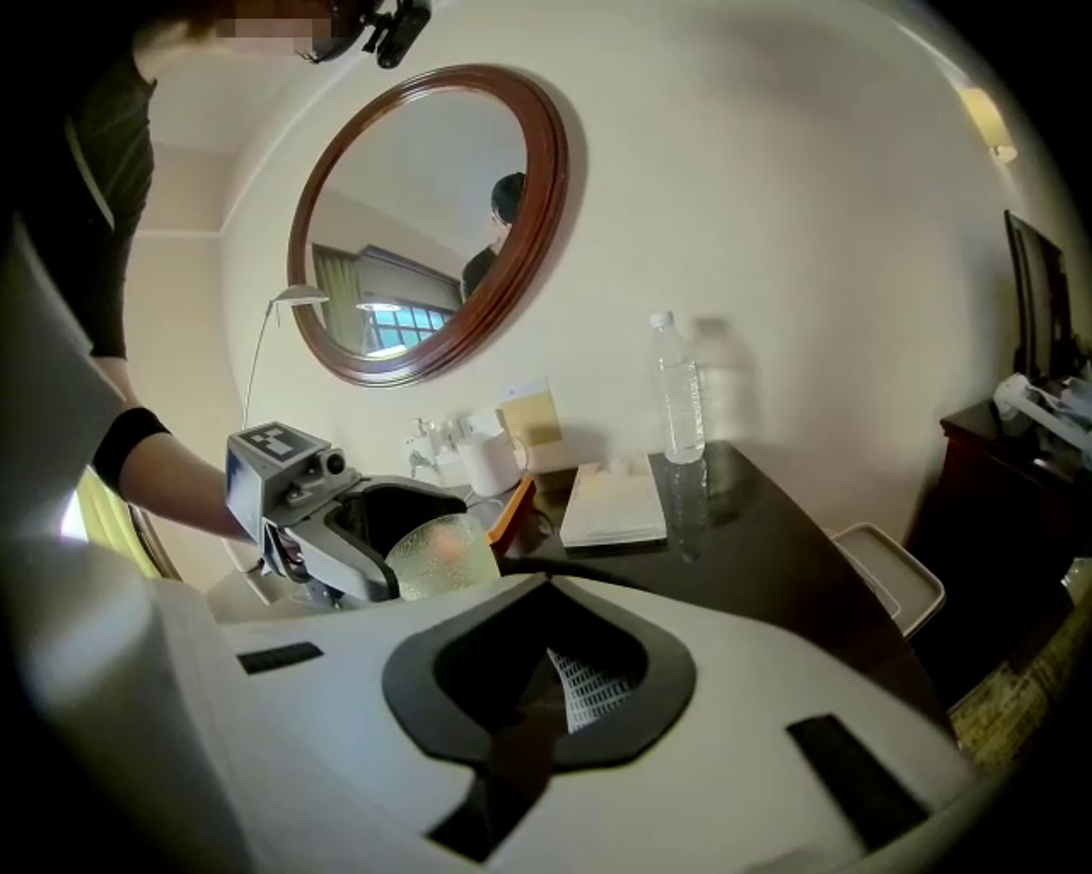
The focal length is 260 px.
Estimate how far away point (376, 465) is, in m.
0.60
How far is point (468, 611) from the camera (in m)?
0.07
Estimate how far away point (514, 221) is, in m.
0.34
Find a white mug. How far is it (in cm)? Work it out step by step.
Pixel: (487, 456)
Edge pixels: (466, 471), (514, 453)
Apparent span = sqrt((514 - 466)**2 + (471 - 453)**2) = 51 px
True span ~ 8.1 cm
Depth = focal length * true span / apparent span = 260 * 8.1 / 51 = 41.3 cm
